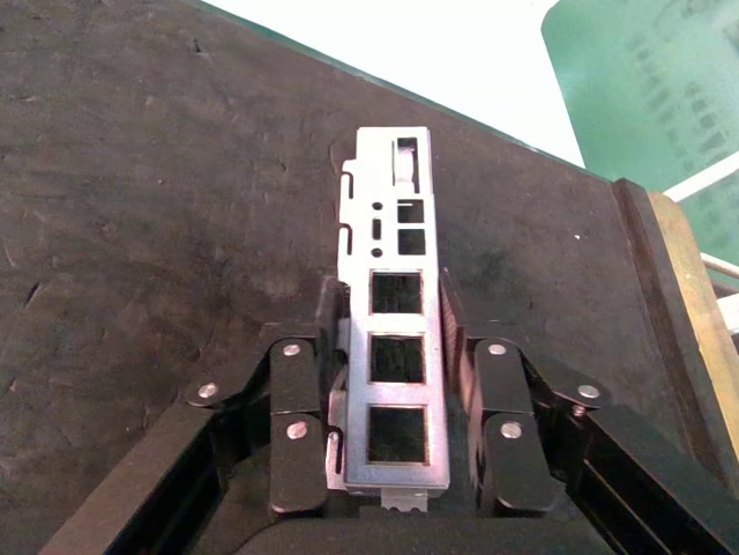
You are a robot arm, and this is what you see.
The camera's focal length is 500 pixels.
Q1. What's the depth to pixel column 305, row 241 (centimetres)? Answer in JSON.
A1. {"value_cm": 17}

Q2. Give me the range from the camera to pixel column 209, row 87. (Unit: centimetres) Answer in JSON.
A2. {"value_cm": 17}

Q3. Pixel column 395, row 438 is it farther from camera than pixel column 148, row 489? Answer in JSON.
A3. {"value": true}

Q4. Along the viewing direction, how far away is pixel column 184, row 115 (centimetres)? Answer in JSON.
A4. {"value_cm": 16}

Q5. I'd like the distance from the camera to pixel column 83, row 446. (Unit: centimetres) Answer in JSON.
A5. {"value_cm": 12}

